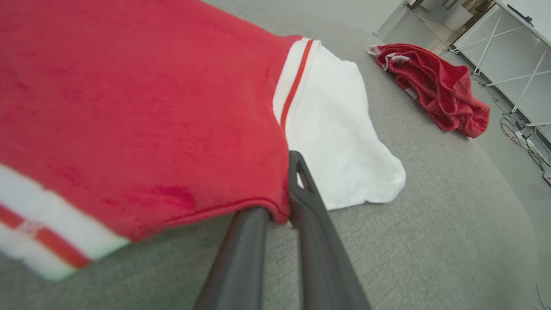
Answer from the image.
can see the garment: yep
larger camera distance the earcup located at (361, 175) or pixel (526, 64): earcup not found
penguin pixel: not in the image
